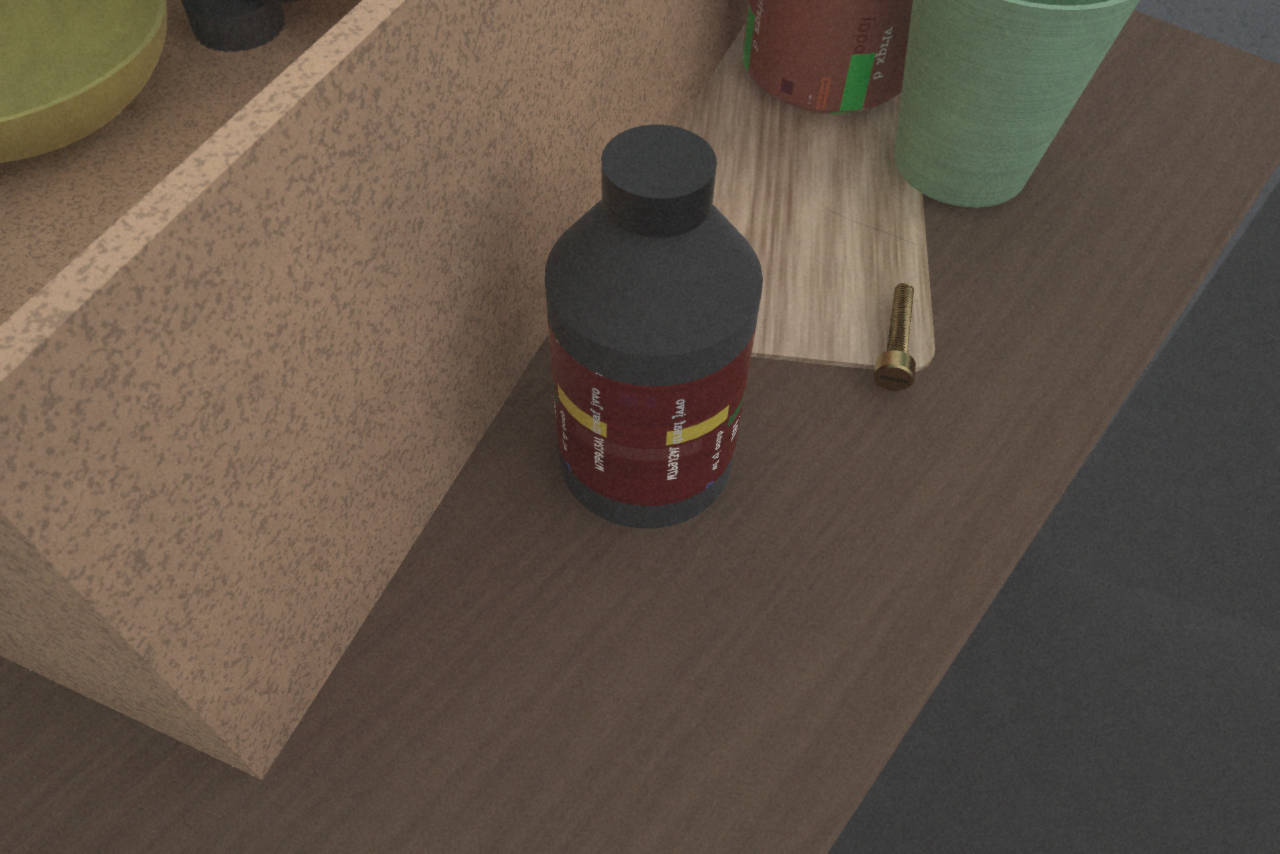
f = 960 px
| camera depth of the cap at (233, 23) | 486 millimetres |
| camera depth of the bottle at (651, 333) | 261 millimetres |
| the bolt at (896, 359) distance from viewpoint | 363 millimetres |
